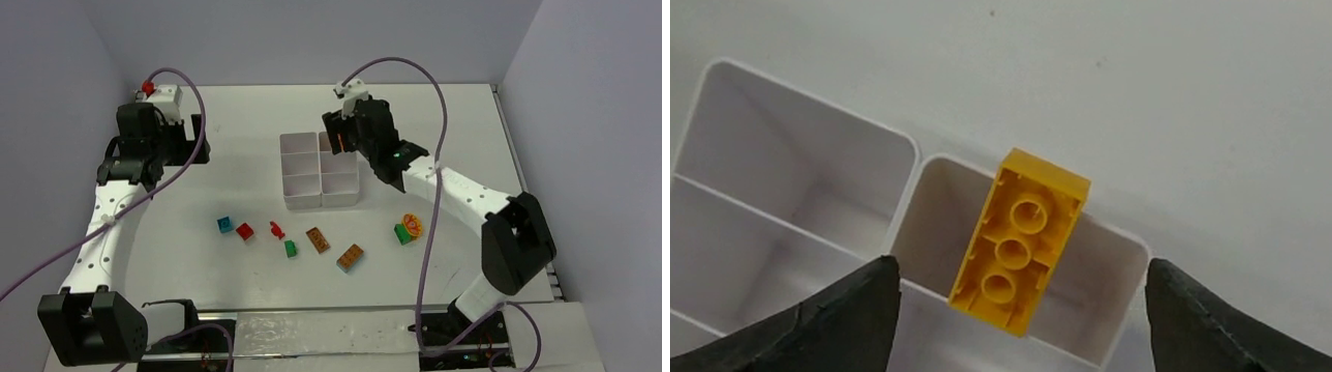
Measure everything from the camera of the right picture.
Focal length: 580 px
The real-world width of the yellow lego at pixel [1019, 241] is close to 3.1 cm.
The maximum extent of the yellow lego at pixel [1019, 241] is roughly 6.5 cm.
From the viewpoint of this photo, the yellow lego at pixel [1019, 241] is 20.2 cm away.
